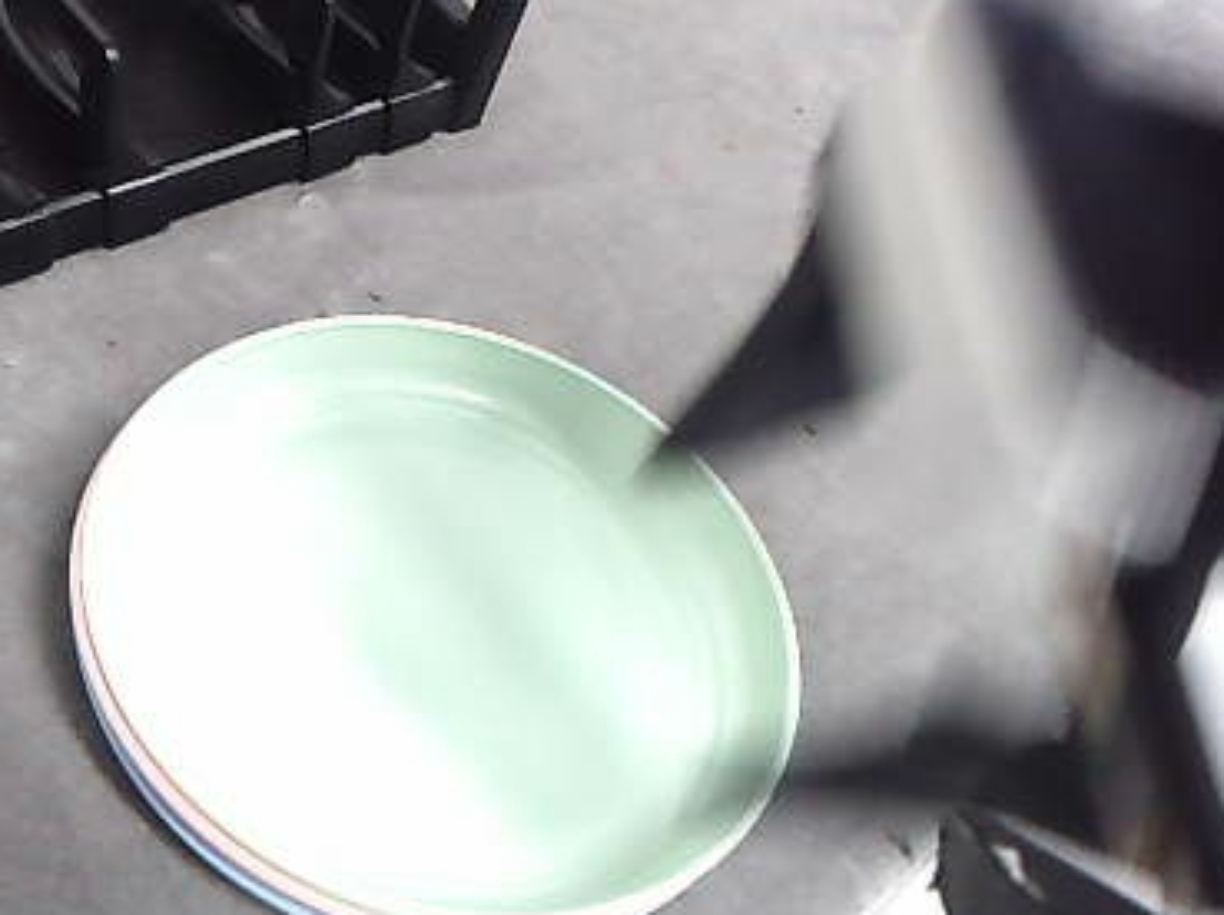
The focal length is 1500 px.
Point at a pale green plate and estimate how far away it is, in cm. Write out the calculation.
Pixel: (449, 668)
Edges: (174, 381), (680, 887)
Size in the image = sqrt((680 - 174)**2 + (887 - 381)**2) = 716 px
Actual size ~ 20.0 cm
Depth = focal length * actual size / size in the image = 1500 * 20.0 / 716 = 41.9 cm
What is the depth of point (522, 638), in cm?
45.5
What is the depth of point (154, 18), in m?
0.57
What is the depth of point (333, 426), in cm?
47.7
